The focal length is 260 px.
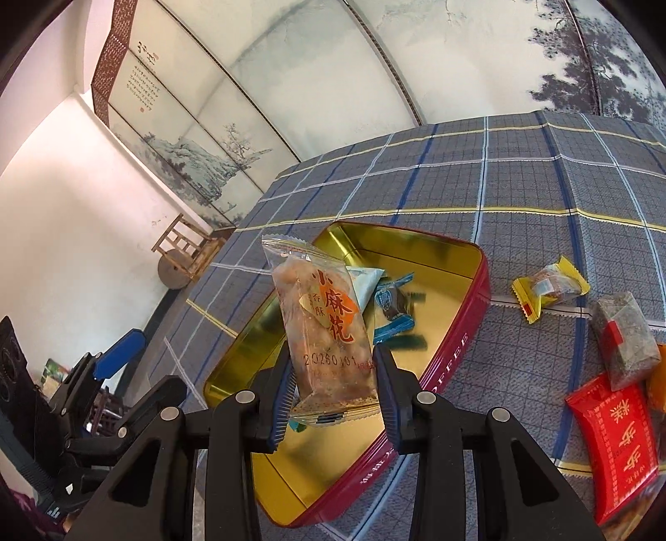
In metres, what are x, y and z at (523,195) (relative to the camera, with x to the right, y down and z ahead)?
(0.206, -0.094, 0.211)

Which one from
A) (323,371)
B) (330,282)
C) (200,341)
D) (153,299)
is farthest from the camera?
(153,299)

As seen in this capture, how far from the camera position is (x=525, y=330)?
14.7 centimetres

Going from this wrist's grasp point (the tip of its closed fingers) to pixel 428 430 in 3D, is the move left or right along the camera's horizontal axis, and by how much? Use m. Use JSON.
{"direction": "right", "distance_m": 0.027}

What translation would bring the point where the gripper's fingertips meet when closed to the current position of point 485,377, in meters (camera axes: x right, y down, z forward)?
(0.104, 0.030, 0.018)

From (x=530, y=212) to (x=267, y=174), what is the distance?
1160 mm

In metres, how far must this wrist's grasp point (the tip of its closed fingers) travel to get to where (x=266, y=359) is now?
0.17

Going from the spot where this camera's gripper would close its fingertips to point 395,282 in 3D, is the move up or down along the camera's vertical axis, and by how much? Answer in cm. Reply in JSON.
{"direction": "up", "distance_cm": 3.6}

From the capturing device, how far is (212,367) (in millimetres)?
327

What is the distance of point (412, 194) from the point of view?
1.035 ft

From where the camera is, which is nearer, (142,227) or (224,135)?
(224,135)

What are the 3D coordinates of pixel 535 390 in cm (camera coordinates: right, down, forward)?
(13.5, 7.2, 12.0)

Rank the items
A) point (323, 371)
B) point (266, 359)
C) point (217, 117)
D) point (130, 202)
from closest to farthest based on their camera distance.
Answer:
point (323, 371), point (266, 359), point (217, 117), point (130, 202)

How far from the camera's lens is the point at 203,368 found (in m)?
0.34

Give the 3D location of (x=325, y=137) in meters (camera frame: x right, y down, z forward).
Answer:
(-0.028, -0.480, 0.754)

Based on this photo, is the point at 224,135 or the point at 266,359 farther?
the point at 224,135

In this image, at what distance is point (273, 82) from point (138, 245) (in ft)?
8.88

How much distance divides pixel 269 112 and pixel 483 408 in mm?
968

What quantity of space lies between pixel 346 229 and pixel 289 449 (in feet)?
0.75

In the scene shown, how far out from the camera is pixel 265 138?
0.88 meters

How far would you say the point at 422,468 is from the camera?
0.05 m

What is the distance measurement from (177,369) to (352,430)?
369 millimetres

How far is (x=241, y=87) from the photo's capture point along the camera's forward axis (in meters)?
0.67

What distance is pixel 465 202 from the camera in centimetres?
25.5

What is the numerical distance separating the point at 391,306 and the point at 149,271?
320.7 centimetres

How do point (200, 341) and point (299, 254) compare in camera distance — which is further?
point (200, 341)

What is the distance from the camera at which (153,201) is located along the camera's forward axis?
237.0 centimetres
